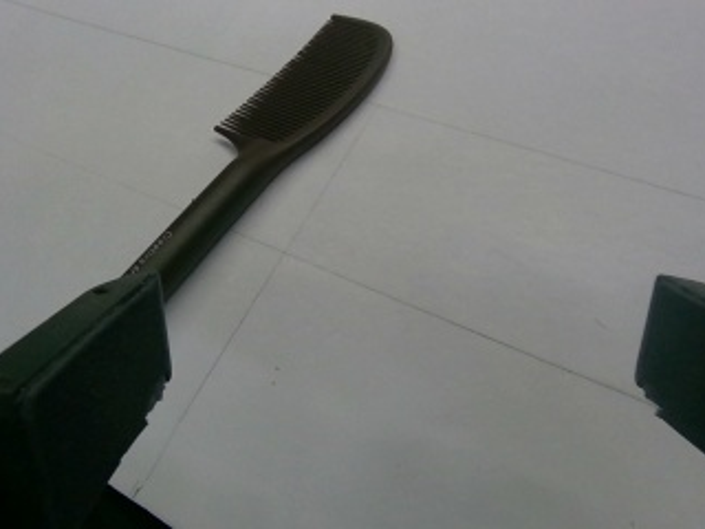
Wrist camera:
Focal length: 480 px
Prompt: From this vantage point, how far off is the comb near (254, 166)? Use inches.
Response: Maybe 8.6 inches.

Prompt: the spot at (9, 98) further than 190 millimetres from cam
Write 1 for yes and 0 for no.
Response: 1

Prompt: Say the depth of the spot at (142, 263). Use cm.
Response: That's 19.2 centimetres.

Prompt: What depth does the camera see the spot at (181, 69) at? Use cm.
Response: 27.3 centimetres, roughly.

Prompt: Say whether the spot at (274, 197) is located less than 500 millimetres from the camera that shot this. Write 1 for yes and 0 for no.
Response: 1

